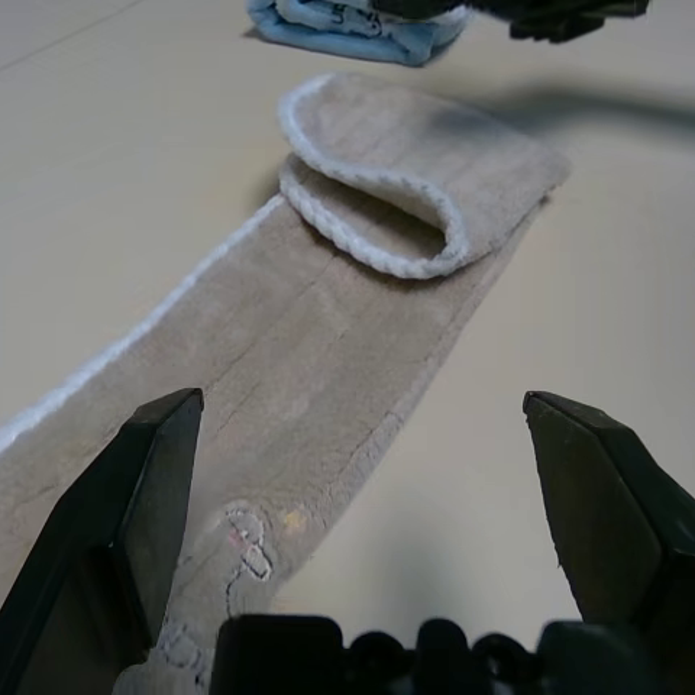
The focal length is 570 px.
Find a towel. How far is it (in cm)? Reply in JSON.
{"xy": [346, 29], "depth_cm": 44.3}
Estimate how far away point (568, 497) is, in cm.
10.2
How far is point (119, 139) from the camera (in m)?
0.369
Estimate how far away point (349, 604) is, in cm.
17.8
